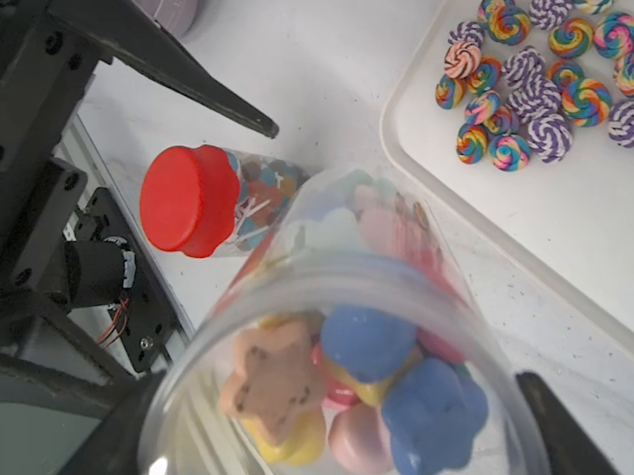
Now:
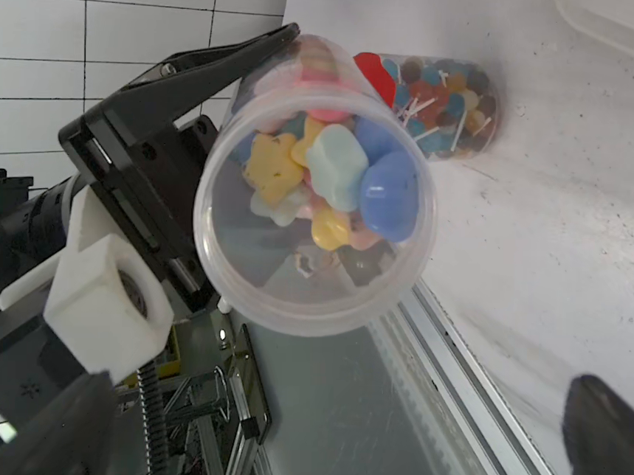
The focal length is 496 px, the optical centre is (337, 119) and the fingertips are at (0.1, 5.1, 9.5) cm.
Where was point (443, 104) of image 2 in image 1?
[276, 205]
